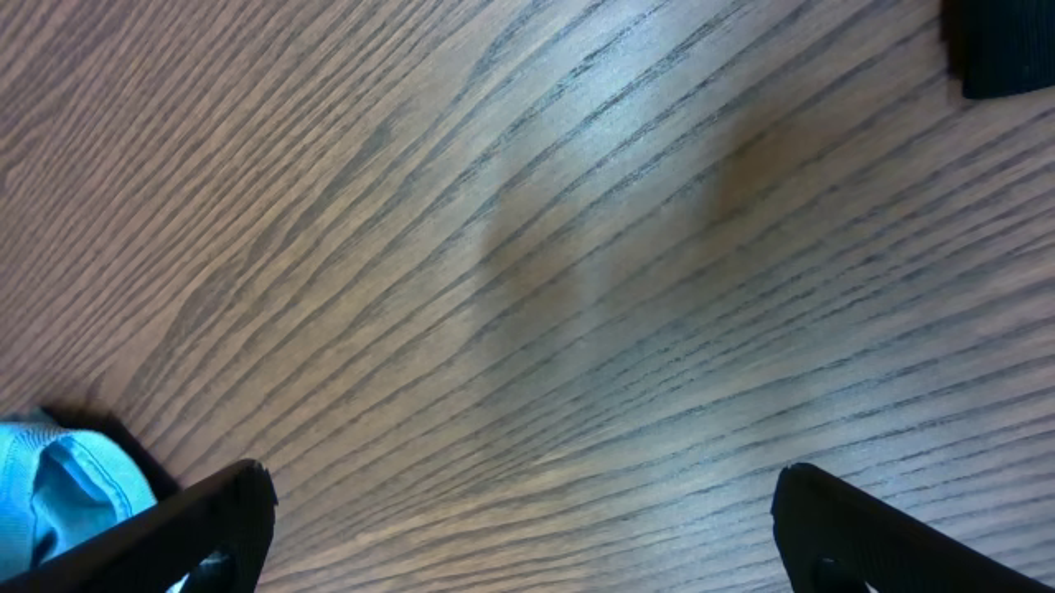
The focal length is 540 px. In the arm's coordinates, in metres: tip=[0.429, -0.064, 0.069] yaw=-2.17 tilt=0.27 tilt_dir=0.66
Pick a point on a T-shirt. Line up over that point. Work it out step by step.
T-shirt: pixel (58, 493)
Going straight down, the gripper lands at: (588, 326)
Offset right in the picture ≈ -0.234 m
Offset up in the picture ≈ -0.102 m
Picture right, in the arm's axes = (cos(yaw), sin(yaw)) = (cos(-2.17), sin(-2.17)) = (-0.564, -0.826)
Picture up, in the arm's axes = (-sin(yaw), cos(yaw)) = (0.826, -0.564)
Move = offset right × picture right + offset up × picture up = -0.234 × (-0.564, -0.826) + (-0.102) × (0.826, -0.564) = (0.048, 0.251) m
Goal = tip + move = (0.429, -0.064) + (0.048, 0.251) = (0.477, 0.187) m
Distance to move = √(0.048² + 0.251²) = 0.256 m
Lined up to begin with (within 0.02 m)? 0.256 ≥ 0.02, so no
